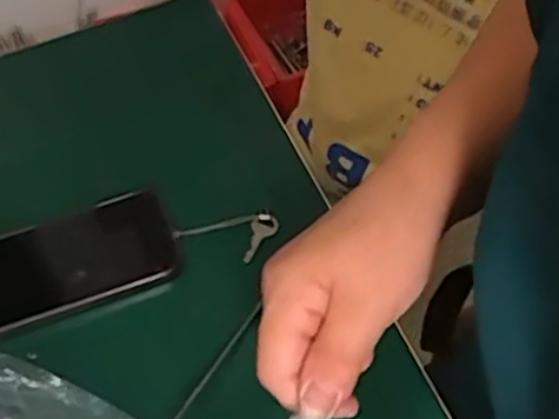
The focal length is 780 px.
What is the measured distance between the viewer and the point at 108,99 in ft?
1.992

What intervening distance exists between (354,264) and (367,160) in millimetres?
999

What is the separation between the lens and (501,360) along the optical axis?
0.279 meters

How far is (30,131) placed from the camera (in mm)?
592

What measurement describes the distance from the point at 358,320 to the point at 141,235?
25.1 cm

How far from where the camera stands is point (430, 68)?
118.6cm

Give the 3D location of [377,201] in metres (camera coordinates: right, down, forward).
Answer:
(0.043, -0.003, 0.348)

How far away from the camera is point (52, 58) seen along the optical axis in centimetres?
63.2

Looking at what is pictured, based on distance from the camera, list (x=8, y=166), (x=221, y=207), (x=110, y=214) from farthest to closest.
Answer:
(x=221, y=207)
(x=8, y=166)
(x=110, y=214)

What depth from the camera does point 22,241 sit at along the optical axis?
518mm

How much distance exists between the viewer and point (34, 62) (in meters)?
0.635

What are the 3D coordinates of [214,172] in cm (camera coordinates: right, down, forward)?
(-5.9, -3.4, 71.0)

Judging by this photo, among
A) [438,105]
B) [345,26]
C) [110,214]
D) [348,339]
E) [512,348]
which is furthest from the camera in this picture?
[345,26]

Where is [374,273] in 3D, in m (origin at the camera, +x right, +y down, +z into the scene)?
(0.041, 0.028, 0.339)

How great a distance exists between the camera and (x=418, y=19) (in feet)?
3.875

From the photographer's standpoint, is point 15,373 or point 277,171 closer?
point 15,373

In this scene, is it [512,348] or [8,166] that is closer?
[512,348]

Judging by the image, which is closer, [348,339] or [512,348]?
[512,348]

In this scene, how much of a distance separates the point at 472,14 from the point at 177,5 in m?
0.592

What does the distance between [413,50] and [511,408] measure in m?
0.983

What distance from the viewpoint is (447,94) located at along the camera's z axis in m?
0.396

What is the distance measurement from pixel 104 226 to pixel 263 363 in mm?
225

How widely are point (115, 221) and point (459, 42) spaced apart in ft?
2.501
